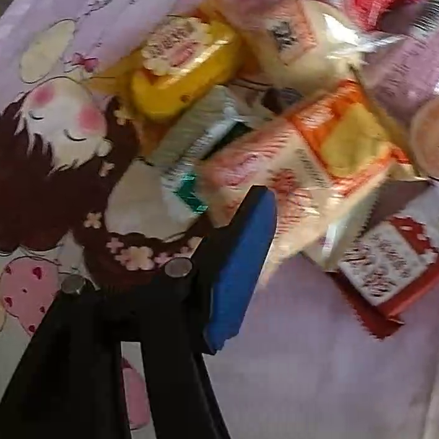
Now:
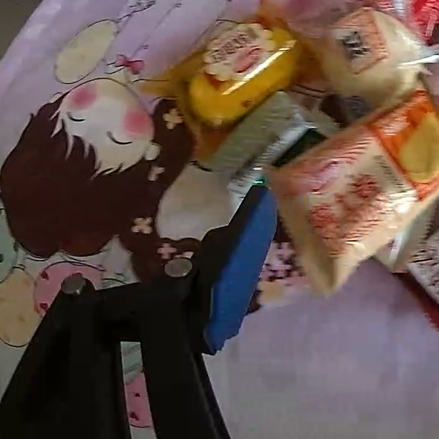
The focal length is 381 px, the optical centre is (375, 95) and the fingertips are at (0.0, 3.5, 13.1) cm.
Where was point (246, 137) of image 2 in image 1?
[183, 131]
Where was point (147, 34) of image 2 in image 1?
[102, 32]
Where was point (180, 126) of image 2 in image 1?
[129, 122]
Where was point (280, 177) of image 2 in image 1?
[205, 171]
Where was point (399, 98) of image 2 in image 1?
[325, 89]
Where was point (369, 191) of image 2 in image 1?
[287, 185]
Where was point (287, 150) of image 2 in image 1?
[216, 144]
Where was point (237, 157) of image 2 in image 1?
[173, 152]
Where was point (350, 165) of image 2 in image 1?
[269, 159]
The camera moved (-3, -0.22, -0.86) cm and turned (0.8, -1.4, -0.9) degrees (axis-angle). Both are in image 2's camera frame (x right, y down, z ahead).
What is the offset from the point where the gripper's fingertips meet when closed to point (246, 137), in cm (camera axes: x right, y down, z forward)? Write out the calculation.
Same point in image 1: (183, 131)
Lens distortion: too large to triangulate
Depth by eye ~ 19.5 cm
Right of the camera ~ -7.0 cm
Down from the camera ~ 2.2 cm
From the fingertips = (right, down, depth) - fingertips = (-7.0, 2.2, 19.5) - (0.0, 3.5, 13.1) = (-7.0, -1.3, 6.4) cm
Between the fingers? no
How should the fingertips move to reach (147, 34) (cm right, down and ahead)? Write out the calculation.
Same point in image 1: (102, 32)
Lens distortion: too large to triangulate
Depth by eye ~ 25.2 cm
Right of the camera ~ -17.6 cm
Down from the camera ~ -4.7 cm
From the fingertips = (right, down, depth) - fingertips = (-17.6, -4.7, 25.2) - (0.0, 3.5, 13.1) = (-17.6, -8.2, 12.1) cm
Between the fingers? no
